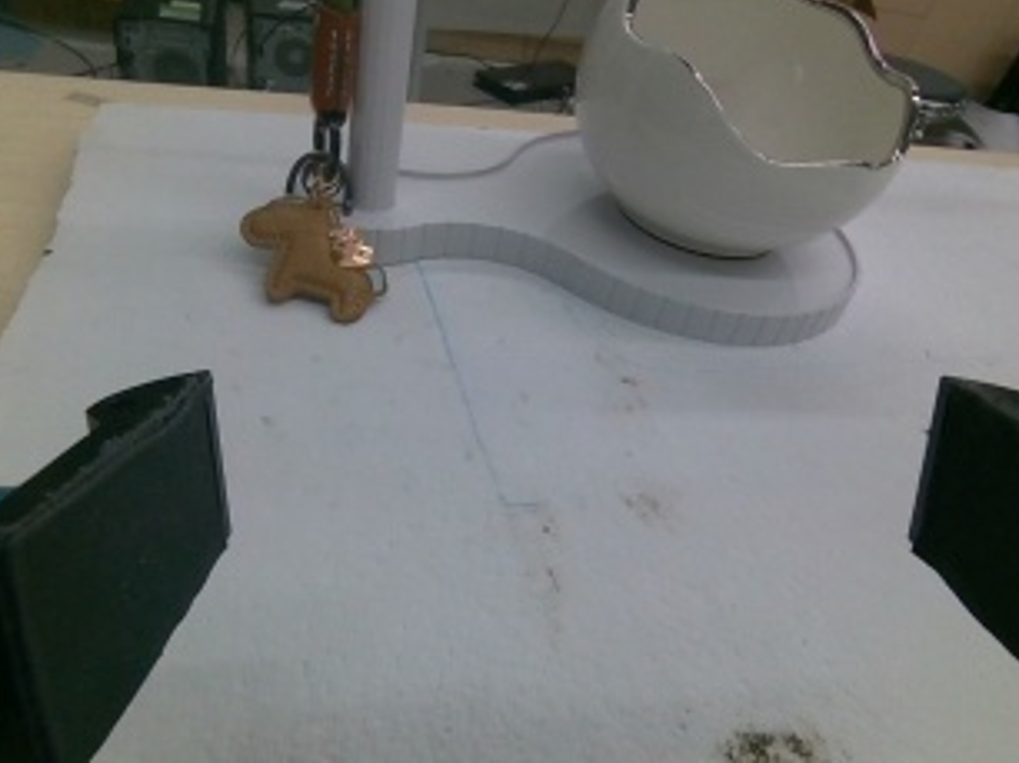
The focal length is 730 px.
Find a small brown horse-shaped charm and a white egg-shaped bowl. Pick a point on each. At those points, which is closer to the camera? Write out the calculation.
Small brown horse-shaped charm: at (321, 254), depth ≈ 25.8 cm
White egg-shaped bowl: at (747, 108), depth ≈ 34.5 cm
Depths: 25.8 < 34.5
Closer: small brown horse-shaped charm
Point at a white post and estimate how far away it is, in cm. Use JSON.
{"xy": [384, 138], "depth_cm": 27.1}
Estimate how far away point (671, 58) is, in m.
0.25
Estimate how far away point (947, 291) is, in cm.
35.6
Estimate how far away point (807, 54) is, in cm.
32.3
